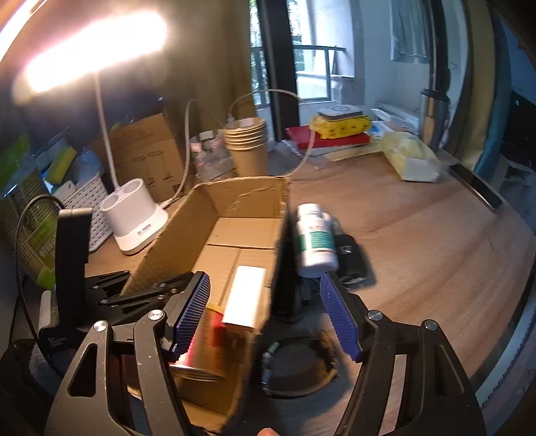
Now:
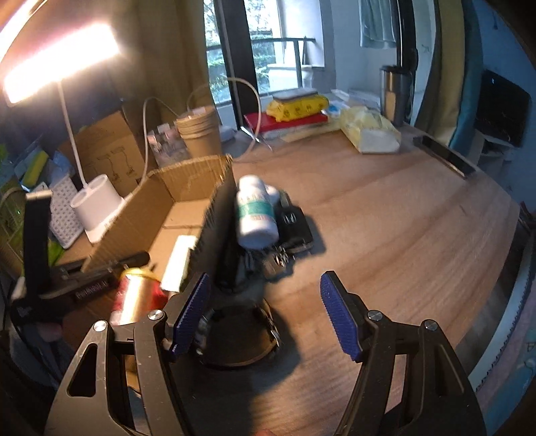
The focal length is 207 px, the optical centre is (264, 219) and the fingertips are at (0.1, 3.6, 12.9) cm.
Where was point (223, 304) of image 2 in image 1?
[282, 335]
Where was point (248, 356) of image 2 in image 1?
[306, 385]
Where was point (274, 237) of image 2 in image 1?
[334, 270]
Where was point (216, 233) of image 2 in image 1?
[278, 261]
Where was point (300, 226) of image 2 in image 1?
[355, 258]
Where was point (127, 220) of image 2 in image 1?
[172, 236]
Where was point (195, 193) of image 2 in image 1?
[244, 210]
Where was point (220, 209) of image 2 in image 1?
[281, 236]
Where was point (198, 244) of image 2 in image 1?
[269, 278]
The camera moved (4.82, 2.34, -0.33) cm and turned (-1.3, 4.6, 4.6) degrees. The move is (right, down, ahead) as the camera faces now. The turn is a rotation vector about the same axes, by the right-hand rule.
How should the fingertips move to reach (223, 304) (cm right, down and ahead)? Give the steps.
In image 1: (282, 335)
Lens distortion: too large to triangulate
Depth by eye ≈ 18.7 cm
Right of the camera ≈ -4.0 cm
Down from the camera ≈ 8.3 cm
From the fingertips = (right, down, depth) − fingertips = (-4.0, 8.3, 18.7) − (0.1, 3.6, 12.9) = (-4.1, 4.7, 5.8) cm
Between the fingers? no
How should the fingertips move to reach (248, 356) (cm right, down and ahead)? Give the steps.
In image 1: (306, 385)
Lens distortion: too large to triangulate
Depth by eye ≈ 14.8 cm
Right of the camera ≈ -1.4 cm
Down from the camera ≈ 11.6 cm
From the fingertips = (right, down, depth) − fingertips = (-1.4, 11.6, 14.8) − (0.1, 3.6, 12.9) = (-1.5, 8.0, 1.9) cm
Between the fingers? no
